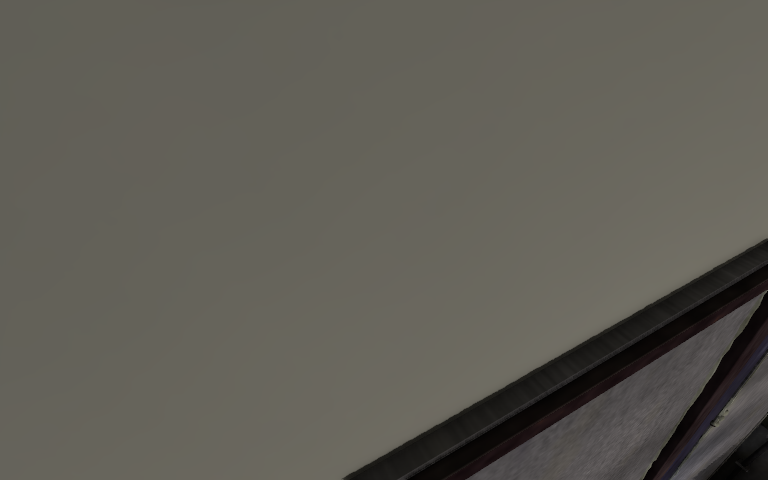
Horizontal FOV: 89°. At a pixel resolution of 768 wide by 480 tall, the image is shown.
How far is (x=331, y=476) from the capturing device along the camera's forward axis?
0.32 meters

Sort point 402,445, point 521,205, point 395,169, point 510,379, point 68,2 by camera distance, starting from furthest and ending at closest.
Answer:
point 510,379 → point 402,445 → point 521,205 → point 395,169 → point 68,2

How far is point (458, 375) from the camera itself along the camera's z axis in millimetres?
323

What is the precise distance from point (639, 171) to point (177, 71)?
30.0 cm

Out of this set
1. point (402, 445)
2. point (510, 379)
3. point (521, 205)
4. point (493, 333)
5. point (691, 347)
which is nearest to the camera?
point (521, 205)

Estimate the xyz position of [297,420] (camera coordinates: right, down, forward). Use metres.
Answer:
(-0.057, 0.119, 0.258)

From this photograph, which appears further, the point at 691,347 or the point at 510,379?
the point at 691,347

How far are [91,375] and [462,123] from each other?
0.682 feet

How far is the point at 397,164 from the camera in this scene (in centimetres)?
19.0

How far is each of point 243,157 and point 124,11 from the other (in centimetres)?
5.7

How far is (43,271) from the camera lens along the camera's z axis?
14.5 centimetres

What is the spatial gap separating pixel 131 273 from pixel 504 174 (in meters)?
0.19

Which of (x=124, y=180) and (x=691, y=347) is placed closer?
(x=124, y=180)

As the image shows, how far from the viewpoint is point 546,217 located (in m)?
0.27

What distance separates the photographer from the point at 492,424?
0.35 metres

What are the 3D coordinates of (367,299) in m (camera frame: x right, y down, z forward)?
(-0.010, 0.035, 0.229)

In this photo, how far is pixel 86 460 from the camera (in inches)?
7.80

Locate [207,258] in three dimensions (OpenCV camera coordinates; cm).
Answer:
(-7.7, 0.8, 17.1)

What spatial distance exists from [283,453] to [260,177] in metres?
0.20

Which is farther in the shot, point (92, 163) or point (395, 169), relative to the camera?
point (395, 169)

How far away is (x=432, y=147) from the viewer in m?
0.19

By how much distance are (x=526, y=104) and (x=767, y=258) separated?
0.47 metres

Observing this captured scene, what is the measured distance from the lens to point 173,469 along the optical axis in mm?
230
